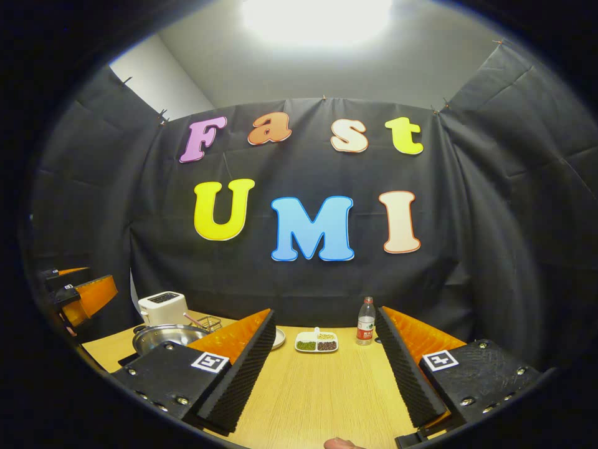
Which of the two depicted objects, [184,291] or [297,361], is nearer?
[297,361]

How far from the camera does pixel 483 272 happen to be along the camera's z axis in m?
0.505

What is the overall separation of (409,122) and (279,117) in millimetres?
718

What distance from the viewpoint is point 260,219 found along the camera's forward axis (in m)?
0.883

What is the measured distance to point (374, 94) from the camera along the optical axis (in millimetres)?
1754

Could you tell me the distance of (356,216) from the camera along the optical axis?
0.815 meters

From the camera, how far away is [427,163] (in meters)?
0.786

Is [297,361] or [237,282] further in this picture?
[237,282]

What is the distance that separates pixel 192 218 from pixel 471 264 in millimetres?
1313

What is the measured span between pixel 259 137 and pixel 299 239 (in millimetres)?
639

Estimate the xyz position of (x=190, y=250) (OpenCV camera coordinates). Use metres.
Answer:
(-0.558, 0.143, 0.904)

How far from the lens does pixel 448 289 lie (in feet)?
2.126

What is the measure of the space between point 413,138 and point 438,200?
39.8 cm

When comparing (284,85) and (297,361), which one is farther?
(284,85)

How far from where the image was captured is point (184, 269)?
89.6 cm

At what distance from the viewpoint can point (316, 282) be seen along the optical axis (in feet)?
2.659

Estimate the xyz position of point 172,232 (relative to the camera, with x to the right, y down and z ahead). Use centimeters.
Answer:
(-68.2, 4.1, 91.3)
